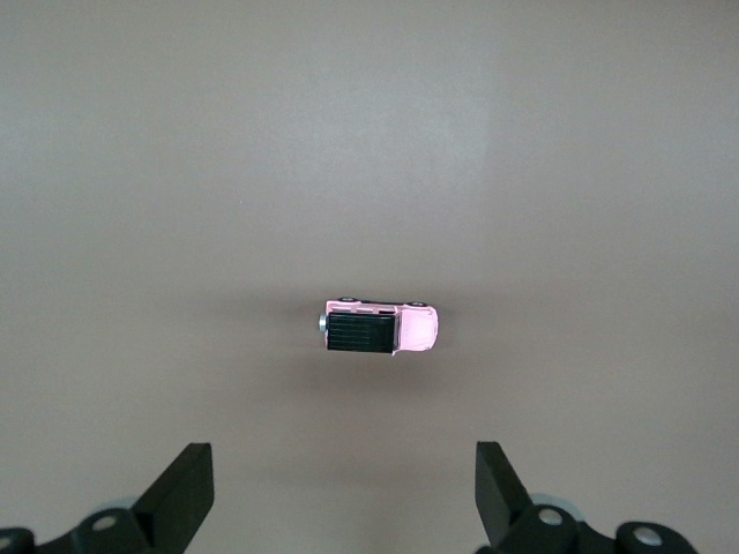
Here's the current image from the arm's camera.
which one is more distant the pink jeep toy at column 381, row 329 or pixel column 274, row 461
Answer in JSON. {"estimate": "pixel column 274, row 461"}
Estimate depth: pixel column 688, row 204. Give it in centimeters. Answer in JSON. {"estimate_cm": 49.7}
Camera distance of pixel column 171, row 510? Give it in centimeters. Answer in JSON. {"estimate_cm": 12.1}
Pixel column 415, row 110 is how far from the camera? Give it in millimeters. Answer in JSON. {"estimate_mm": 481}
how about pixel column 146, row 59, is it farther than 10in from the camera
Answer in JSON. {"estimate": true}
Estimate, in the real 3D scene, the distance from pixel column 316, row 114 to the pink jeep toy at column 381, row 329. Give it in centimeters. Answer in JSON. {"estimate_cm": 24.1}
